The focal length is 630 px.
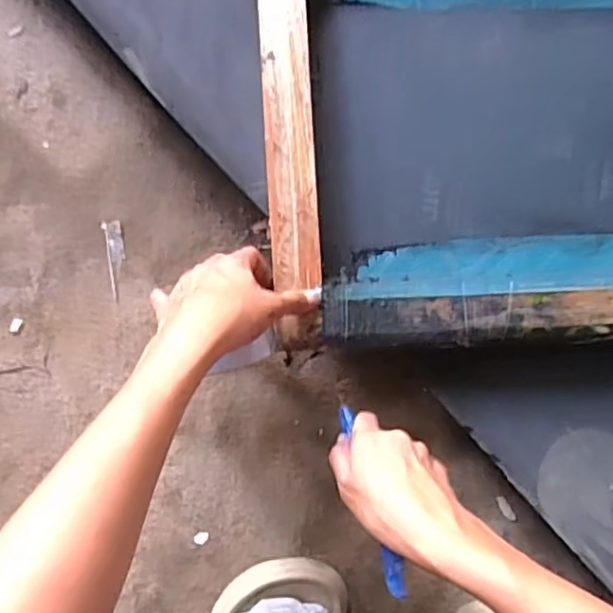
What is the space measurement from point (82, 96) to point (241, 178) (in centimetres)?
16.5

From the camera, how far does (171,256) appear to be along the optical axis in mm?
550

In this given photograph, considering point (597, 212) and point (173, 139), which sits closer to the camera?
point (597, 212)

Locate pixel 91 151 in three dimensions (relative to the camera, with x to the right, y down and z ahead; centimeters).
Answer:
(-18.2, -12.9, 55.5)

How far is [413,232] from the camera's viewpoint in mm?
507

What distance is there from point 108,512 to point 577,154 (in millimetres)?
450

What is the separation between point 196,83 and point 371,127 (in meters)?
0.14

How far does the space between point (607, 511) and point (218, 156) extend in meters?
0.42

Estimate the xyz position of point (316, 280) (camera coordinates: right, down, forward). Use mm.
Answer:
(8, -17, 464)

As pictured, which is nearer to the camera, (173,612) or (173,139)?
(173,612)

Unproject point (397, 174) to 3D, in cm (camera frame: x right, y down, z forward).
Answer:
(7.3, -10.2, 51.4)

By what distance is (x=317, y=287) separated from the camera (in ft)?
1.52

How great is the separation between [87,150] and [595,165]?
419 millimetres

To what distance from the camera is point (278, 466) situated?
52.0 cm

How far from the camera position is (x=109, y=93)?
0.56m

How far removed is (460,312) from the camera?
1.518 ft

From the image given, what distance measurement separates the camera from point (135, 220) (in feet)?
1.81

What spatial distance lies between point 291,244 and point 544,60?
10.38 inches

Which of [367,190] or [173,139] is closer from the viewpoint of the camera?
[367,190]

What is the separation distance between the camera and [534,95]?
0.53 meters

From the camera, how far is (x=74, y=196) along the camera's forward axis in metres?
0.55
